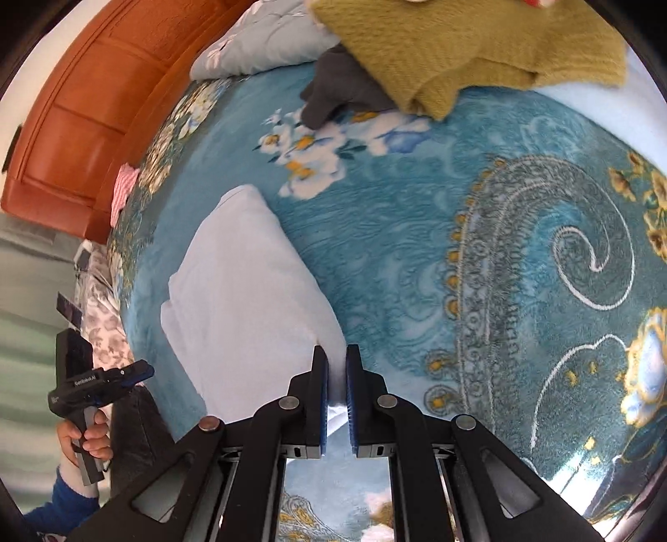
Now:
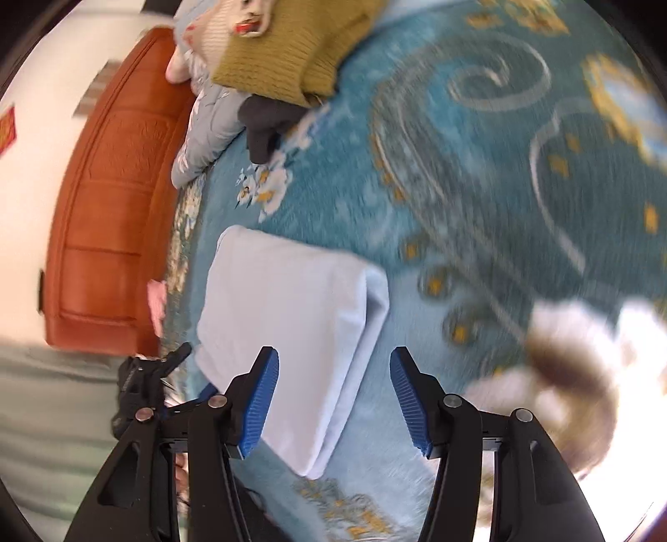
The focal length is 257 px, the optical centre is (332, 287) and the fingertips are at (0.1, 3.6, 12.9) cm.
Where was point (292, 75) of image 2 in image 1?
[418, 75]
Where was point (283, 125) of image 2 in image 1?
[360, 105]
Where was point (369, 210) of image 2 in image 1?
[418, 297]
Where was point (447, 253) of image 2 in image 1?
[461, 385]
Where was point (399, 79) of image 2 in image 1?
[518, 172]
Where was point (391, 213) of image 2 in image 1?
[438, 318]
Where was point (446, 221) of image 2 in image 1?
[476, 361]
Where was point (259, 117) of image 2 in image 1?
[340, 82]
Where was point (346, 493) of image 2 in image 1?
[288, 492]
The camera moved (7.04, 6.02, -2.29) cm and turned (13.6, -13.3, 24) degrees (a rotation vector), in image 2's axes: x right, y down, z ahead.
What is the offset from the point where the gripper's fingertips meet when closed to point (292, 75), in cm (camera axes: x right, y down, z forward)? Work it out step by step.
Match in image 1: (418, 75)
Lens distortion: too large to triangulate
Estimated depth ≈ 18.1 cm
Right of the camera ≈ -3.8 cm
Down from the camera ≈ -20.3 cm
Offset = (right, down, depth) - fingertips = (-3.8, -20.3, 18.1) - (0.1, 3.6, 12.9) = (-3.9, -23.9, 5.2) cm
Between the fingers? no
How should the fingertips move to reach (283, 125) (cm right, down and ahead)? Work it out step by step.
Match in image 1: (360, 105)
Lens distortion: noticeable, but triangulation still works here
Corrected for the turn = (360, 105) rotated by (-13.6, 13.3, -24) degrees = (356, 173)
Parallax in x = 356 - 283 = 73 px
Pixels from centre = 356 - 332 = 24 px
Depth = (focal length * move right - pixels from centre * move ahead) / parallax = (257 * 7.04 - 24 * (-2.29)) / 73 = (1809.28 - (-54.96)) / 73 = 1864.24 / 73 = 25.5 cm
Right of the camera ≈ -5.7 cm
Down from the camera ≈ -19.0 cm
Offset = (right, down, depth) - fingertips = (-5.7, -19.0, 25.5) - (0.1, 3.6, 12.9) = (-5.8, -22.6, 12.6) cm
Between the fingers? no
